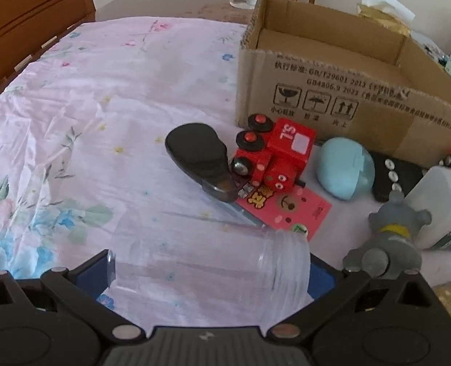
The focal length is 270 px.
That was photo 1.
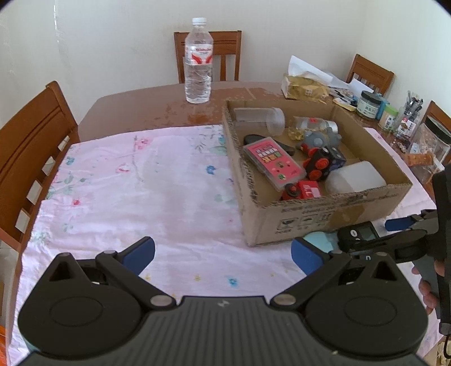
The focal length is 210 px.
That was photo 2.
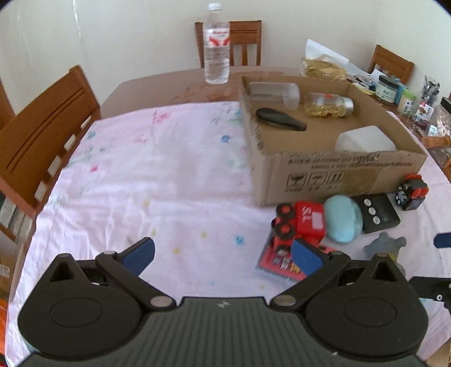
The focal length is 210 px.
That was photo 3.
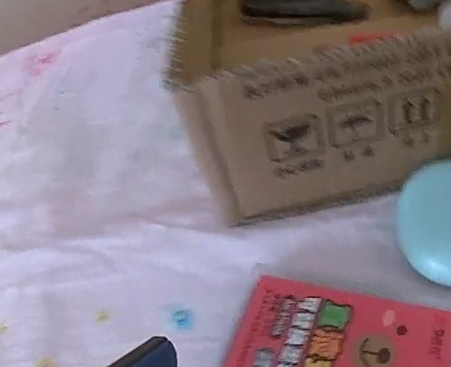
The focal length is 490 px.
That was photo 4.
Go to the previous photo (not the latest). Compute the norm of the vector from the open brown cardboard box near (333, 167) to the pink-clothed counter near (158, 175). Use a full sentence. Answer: The pink-clothed counter near (158, 175) lies at a distance from the open brown cardboard box near (333, 167) of about 21.2 centimetres.
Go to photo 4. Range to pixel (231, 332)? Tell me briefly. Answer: Looking through the camera, pixel (231, 332) is about 18.3 centimetres away.
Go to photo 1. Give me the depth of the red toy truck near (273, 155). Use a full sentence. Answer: Relative to the camera, the red toy truck near (273, 155) sits at a depth of 17.1 centimetres.
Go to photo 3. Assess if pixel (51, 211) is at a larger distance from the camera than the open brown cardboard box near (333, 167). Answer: Yes
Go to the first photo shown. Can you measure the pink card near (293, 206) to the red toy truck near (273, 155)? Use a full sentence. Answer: From the pink card near (293, 206) to the red toy truck near (273, 155) it is 3.7 centimetres.
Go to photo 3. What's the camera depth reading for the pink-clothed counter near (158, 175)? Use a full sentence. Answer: The range from the camera to the pink-clothed counter near (158, 175) is 27.0 centimetres.
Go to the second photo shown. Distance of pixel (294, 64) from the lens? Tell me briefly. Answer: The range from the camera to pixel (294, 64) is 48.5 centimetres.
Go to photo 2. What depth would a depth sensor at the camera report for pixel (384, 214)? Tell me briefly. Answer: In camera coordinates, pixel (384, 214) has a depth of 24.8 centimetres.
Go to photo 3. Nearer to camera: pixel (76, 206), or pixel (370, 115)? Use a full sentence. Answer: In the comparison between pixel (76, 206) and pixel (370, 115), the closer to the camera is pixel (76, 206).
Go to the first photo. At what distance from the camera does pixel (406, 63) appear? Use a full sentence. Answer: From where the picture was taken, pixel (406, 63) is about 32.7 centimetres away.
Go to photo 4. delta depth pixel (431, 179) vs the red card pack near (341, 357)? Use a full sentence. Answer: Seen from the camera, pixel (431, 179) lies further off than the red card pack near (341, 357) by about 2.8 centimetres.
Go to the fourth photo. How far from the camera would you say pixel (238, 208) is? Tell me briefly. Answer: Along the camera's viewing axis, pixel (238, 208) is 20.7 centimetres out.
